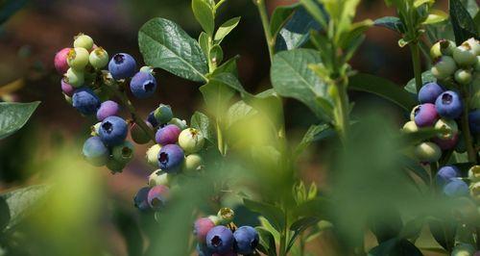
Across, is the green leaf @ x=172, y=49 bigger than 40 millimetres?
no
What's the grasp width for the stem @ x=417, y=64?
3 millimetres
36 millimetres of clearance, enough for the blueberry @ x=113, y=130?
yes
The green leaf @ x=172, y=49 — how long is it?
45 millimetres
